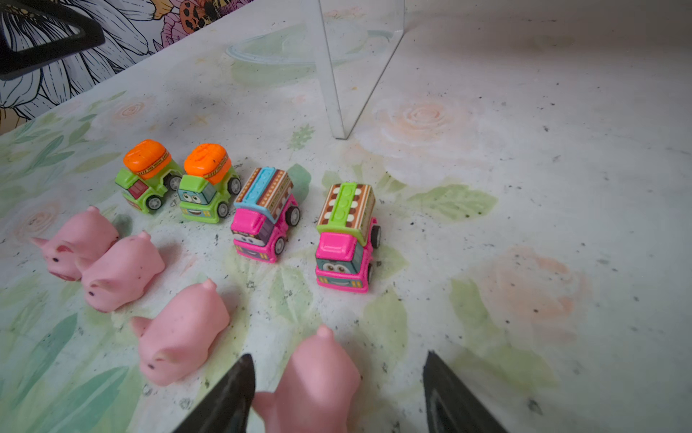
[request] How far are the tips of the gripper jaws from the pink pig located at (176, 336)? Give it in cm. Number only.
[reply] 8.0
[request] Tell the distance of the fingers tips to the truck located at (349, 230). Give it in cm. Number only.
[reply] 5.5
